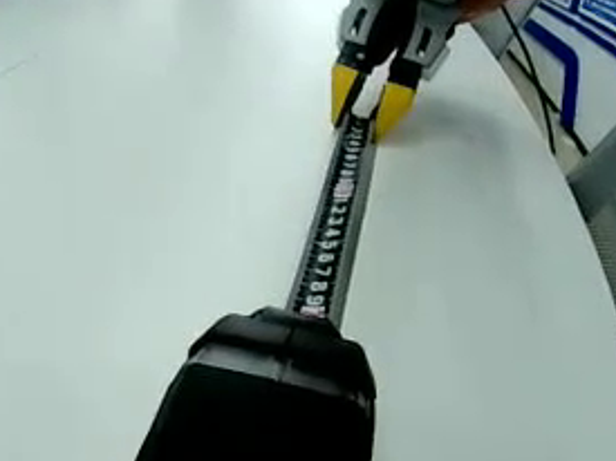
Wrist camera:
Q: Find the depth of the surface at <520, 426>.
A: About 19.3 cm
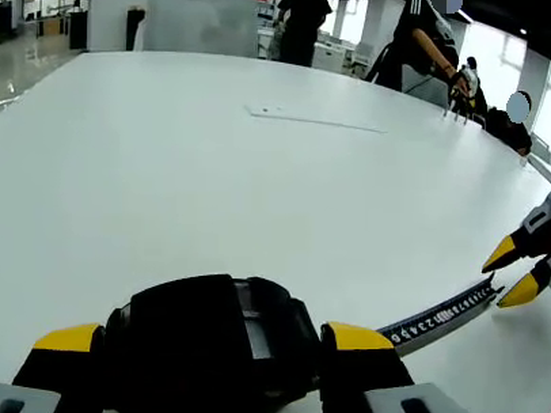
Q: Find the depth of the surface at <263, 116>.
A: About 49.3 cm
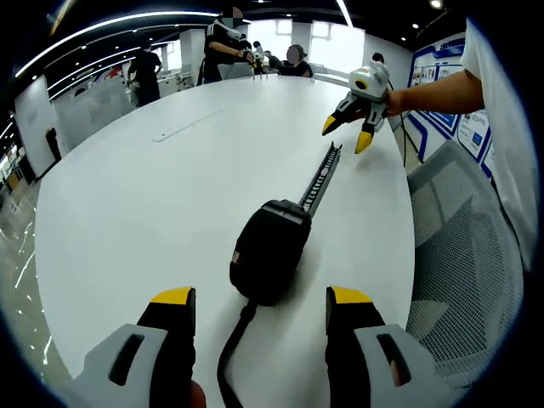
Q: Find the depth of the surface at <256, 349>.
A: About 13.1 cm
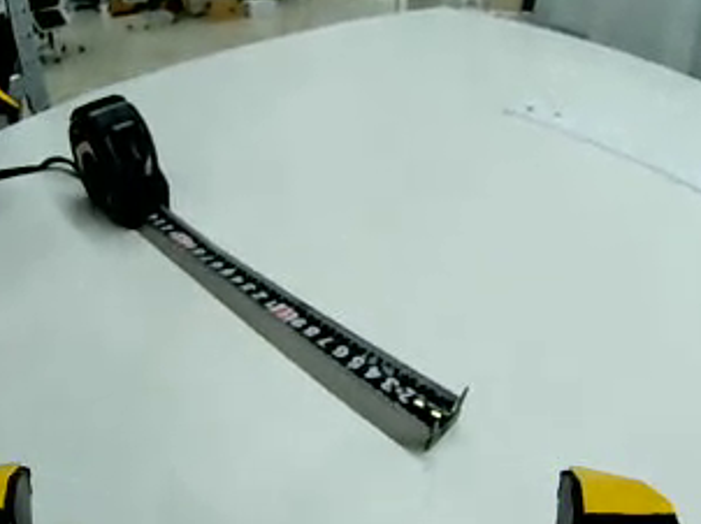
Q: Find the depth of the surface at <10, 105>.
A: About 30.0 cm
